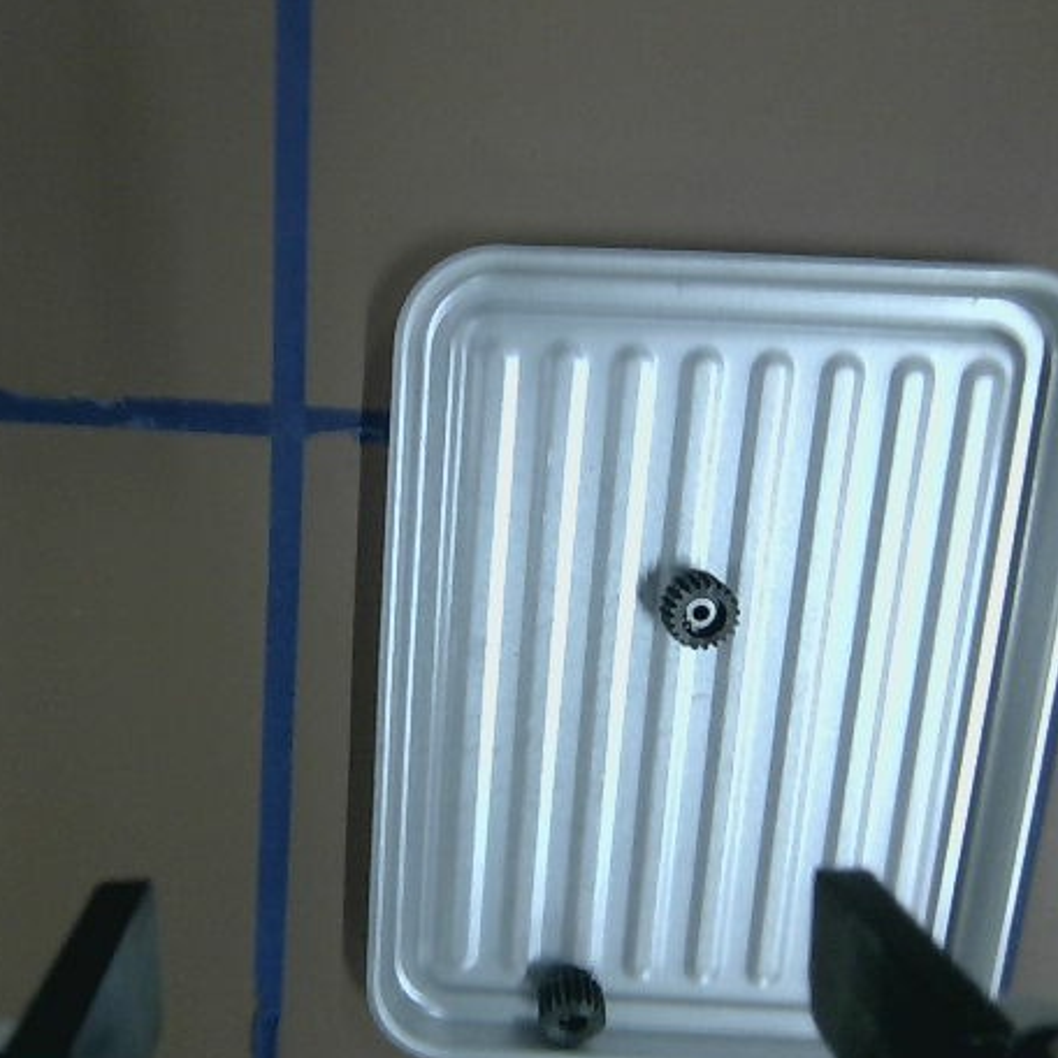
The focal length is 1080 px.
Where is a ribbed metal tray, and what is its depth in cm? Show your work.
Location: (848, 439)
Endpoints: (384, 650), (1052, 679)
Size in the image = √((1052 - 384)² + (679 - 650)²) = 669 px
Physical size ≈ 20.1 cm
Distance from the camera = focal length · physical size / size in the image = 1080 · 20.1 / 669 = 32.4 cm
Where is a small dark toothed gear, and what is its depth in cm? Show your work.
Location: (699, 604)
Endpoints: (671, 581), (726, 637)
Size in the image = √((726 - 671)² + (637 - 581)²) = 78 px
Physical size ≈ 2.3 cm
Distance from the camera = focal length · physical size / size in the image = 1080 · 2.3 / 78 = 31.8 cm
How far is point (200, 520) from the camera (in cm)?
32.8
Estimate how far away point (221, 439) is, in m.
0.323
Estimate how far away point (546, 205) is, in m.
0.306
